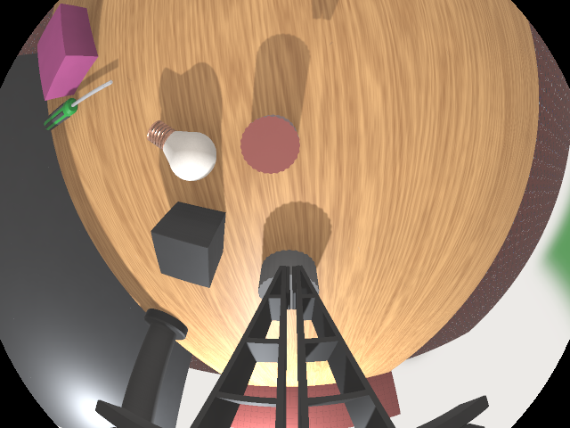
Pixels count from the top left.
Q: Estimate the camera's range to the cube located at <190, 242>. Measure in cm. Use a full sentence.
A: The camera sees the cube located at <190, 242> at a depth of 12 cm.
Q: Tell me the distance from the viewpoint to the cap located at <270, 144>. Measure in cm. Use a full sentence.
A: Looking through the camera, the cap located at <270, 144> is about 10 cm away.
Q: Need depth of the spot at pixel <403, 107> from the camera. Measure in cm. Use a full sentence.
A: Along the camera's viewing axis, the spot at pixel <403, 107> is 11 cm out.
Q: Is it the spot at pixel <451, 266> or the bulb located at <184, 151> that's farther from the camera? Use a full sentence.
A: Of the two, the spot at pixel <451, 266> and the bulb located at <184, 151>, the farther is the spot at pixel <451, 266>.
